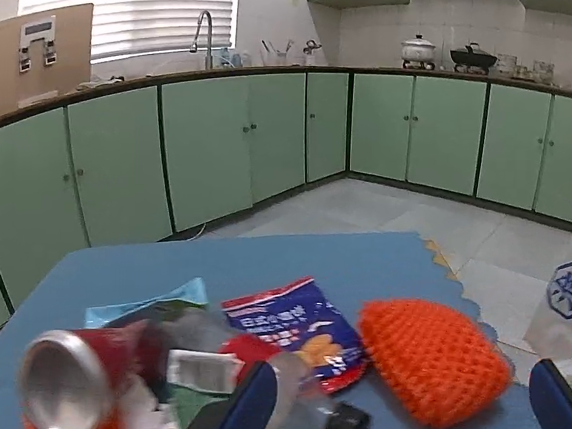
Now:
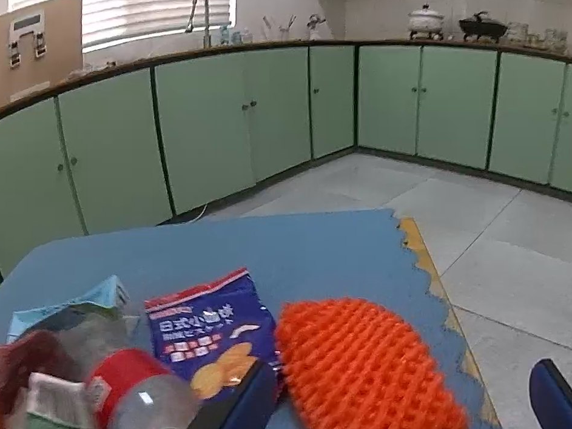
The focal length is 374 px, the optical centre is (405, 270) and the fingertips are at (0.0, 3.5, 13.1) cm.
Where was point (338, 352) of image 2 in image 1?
[412, 333]
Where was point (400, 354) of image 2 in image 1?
[458, 331]
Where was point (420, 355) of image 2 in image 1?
[472, 331]
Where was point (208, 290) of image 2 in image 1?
[280, 294]
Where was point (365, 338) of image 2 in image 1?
[430, 323]
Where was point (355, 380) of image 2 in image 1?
[429, 351]
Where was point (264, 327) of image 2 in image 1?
[337, 322]
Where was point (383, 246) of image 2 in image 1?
[416, 261]
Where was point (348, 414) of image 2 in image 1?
[428, 373]
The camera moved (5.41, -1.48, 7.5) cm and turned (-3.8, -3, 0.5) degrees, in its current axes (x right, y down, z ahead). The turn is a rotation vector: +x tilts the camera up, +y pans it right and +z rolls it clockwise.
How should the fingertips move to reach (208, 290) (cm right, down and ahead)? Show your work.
In image 1: (280, 294)
Lens distortion: too large to triangulate
Depth by eye ≈ 25.9 cm
Right of the camera ≈ -15.2 cm
Down from the camera ≈ 1.6 cm
Offset = (right, down, depth) − fingertips = (-15.2, 1.6, 25.9) − (0.0, 3.5, 13.1) = (-15.2, -1.9, 12.8) cm
Between the fingers? no
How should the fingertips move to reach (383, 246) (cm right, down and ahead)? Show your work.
In image 1: (416, 261)
Lens distortion: small
Corrected for the turn = (416, 261) rotated by (3.8, 3, -0.5) degrees = (436, 236)
Parallax in x = 436 − 383 = 53 px
Pixels from centre = 436 − 405 = 31 px
Depth = (focal length × move right − pixels from centre × move ahead) / parallax = (374 × 5.41 − 31 × 7.5) / 53 = (2023.34 − 232.5) / 53 = 1790.84 / 53 = 33.8 cm
Right of the camera = (x − centre x) × depth / focal length = (383 − 405) × 33.8 / 374 = -2.0 cm
Down from the camera = (y − centre y) × depth / focal length = (246 − 270) × 33.8 / 374 = -2.2 cm
Offset = (right, down, depth) − fingertips = (-2.0, -2.2, 33.8) − (0.0, 3.5, 13.1) = (-2.0, -5.7, 20.7) cm
Between the fingers? no
